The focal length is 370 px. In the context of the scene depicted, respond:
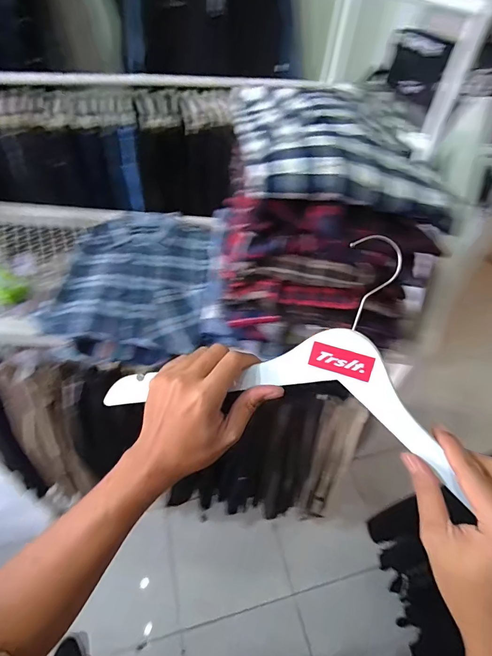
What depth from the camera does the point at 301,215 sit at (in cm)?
42.1

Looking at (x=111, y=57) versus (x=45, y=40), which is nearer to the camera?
(x=45, y=40)

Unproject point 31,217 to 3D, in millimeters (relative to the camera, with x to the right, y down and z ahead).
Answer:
(-489, -253, 836)

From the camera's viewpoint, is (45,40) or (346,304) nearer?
(346,304)

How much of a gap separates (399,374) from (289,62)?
1339mm

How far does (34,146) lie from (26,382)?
2.767ft

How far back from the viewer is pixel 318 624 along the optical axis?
1226 millimetres

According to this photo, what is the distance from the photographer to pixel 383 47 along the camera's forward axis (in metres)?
1.377

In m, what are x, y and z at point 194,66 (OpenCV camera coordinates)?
(-0.199, -1.006, 1.410)

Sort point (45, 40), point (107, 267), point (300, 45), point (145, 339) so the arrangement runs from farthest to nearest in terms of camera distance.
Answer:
point (300, 45)
point (45, 40)
point (107, 267)
point (145, 339)

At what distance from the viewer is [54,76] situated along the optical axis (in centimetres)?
131.5

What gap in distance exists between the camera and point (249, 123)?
53.7 centimetres

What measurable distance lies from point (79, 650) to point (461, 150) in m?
1.600

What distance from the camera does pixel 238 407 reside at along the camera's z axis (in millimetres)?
337

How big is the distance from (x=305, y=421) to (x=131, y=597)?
3.147 ft

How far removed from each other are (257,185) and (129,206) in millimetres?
1012

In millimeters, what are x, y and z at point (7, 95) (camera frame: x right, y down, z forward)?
(-782, -762, 1201)

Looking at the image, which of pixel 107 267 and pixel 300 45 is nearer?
pixel 107 267

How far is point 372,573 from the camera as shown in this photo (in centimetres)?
123.0

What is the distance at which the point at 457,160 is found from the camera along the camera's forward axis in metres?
0.570

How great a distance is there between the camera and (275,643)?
4.016 ft

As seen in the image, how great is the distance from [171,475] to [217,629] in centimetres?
128.0

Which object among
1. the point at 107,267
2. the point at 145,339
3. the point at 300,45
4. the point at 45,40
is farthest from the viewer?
the point at 300,45
